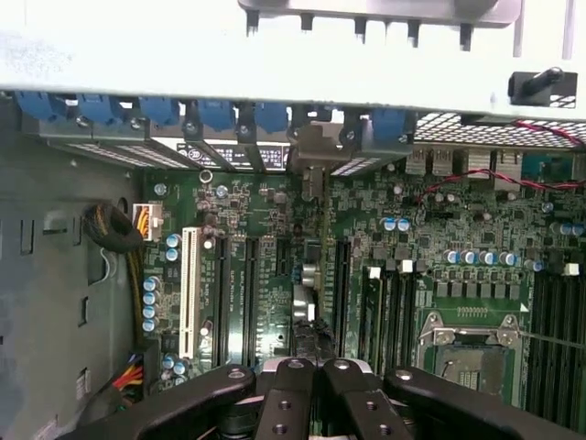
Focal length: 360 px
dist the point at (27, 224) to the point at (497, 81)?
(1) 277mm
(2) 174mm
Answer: 2
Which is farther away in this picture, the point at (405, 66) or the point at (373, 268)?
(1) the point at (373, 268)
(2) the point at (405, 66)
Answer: 1
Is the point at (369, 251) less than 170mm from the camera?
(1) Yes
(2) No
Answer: 2
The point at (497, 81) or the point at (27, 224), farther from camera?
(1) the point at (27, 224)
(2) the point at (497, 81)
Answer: 1
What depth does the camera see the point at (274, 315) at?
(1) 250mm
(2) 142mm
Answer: 1
